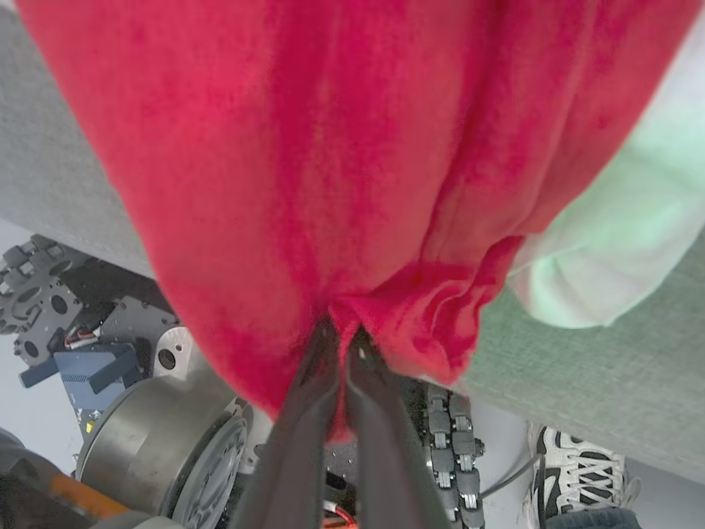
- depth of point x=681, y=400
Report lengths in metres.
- 0.105 m
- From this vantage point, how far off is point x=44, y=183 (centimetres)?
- 13.6 cm
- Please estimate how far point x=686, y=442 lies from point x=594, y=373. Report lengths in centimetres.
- 3.8 cm
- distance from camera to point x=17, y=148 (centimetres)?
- 13.2 cm
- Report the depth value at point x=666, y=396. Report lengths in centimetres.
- 10.6 cm
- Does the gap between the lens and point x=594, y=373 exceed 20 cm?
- No
